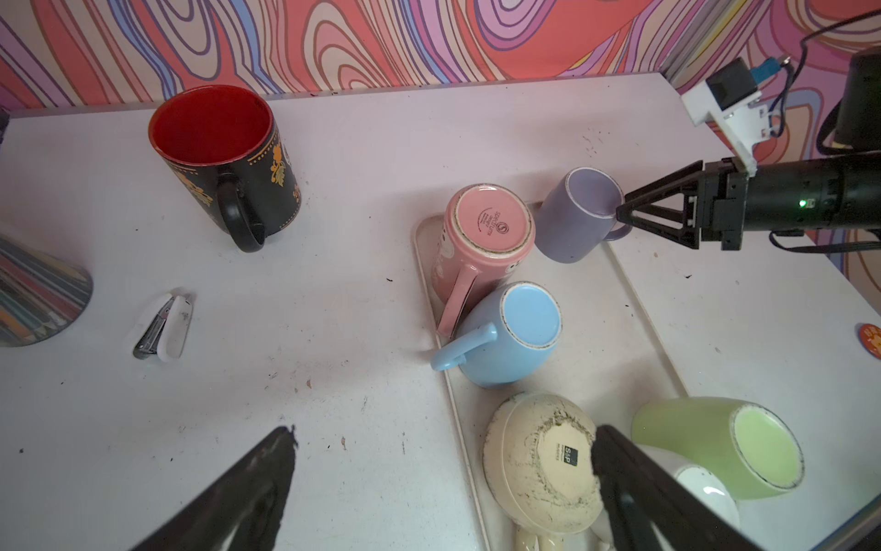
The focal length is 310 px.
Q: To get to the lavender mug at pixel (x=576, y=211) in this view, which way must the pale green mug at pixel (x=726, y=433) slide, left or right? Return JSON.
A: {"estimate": "left"}
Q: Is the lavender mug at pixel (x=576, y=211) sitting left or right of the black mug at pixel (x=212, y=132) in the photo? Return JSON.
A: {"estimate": "right"}
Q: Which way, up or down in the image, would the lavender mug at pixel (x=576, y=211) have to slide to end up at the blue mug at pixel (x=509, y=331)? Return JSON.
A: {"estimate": "down"}
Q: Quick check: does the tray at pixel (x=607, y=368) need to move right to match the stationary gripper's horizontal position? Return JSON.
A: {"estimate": false}
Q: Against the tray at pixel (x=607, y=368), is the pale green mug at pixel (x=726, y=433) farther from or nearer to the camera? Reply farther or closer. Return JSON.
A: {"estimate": "closer"}
